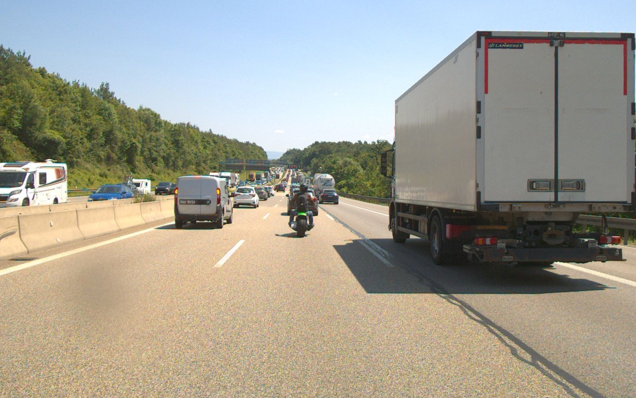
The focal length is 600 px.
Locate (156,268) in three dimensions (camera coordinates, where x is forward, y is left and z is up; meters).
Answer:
(11.42, 3.09, -1.26)

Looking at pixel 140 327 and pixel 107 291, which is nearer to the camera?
pixel 140 327

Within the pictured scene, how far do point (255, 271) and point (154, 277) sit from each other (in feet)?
5.91

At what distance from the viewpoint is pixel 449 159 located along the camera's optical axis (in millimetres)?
11332

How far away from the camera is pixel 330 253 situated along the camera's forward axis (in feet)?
47.4

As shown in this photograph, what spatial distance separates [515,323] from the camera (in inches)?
282

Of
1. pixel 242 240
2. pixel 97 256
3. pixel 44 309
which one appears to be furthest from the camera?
pixel 242 240

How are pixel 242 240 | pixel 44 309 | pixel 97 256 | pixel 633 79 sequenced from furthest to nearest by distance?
pixel 242 240
pixel 97 256
pixel 633 79
pixel 44 309

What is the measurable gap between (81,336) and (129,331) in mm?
480

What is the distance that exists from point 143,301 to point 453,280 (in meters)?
5.11

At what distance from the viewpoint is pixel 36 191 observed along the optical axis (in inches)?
1260

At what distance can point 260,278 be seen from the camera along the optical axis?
33.6 ft

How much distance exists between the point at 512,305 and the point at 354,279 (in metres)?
2.98

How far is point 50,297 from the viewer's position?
8.37 meters

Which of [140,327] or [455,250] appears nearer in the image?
[140,327]

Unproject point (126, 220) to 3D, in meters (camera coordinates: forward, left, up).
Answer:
(21.47, 6.89, -0.73)

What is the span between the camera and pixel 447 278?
34.7ft

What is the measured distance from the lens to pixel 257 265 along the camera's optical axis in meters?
12.0

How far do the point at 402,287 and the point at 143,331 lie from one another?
4.46 meters

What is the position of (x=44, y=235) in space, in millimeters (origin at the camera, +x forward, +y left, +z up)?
(14311, 6553, -834)

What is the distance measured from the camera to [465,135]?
10336 mm

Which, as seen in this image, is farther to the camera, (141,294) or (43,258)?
(43,258)

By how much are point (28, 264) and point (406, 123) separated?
30.8 ft
